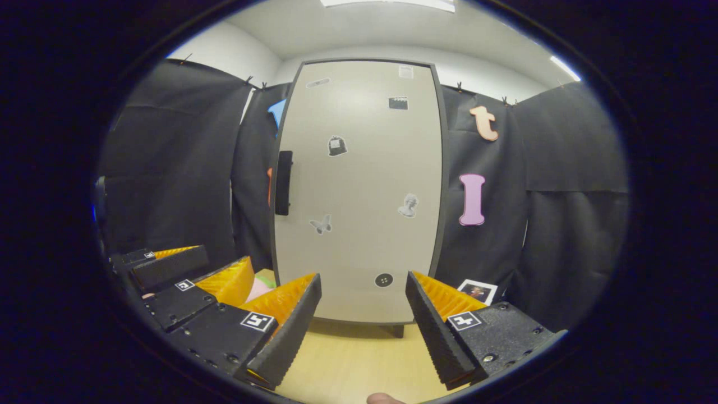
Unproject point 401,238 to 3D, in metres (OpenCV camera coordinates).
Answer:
(0.071, 0.063, 0.310)

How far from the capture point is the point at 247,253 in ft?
2.907

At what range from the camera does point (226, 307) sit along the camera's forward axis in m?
0.060

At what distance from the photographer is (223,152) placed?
0.783 metres

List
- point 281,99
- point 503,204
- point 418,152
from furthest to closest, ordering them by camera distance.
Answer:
point 281,99 > point 503,204 > point 418,152

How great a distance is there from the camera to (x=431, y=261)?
0.307 metres

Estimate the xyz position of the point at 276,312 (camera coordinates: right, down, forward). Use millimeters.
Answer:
(-49, 69, 79)

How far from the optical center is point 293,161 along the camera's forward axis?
0.337 metres

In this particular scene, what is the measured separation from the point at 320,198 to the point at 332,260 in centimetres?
13.6

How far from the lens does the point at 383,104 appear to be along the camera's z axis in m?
0.301

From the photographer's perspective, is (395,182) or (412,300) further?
(395,182)

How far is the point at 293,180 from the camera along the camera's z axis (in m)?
0.338

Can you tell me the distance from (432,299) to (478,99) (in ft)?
3.919

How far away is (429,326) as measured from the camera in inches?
3.00

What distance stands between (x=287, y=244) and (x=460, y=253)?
2.354ft

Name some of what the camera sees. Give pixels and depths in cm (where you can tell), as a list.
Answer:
- handle (284, 183): 33.8 cm
- small photo card (477, 292)

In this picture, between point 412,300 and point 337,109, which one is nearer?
point 412,300

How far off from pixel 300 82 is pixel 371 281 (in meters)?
0.548
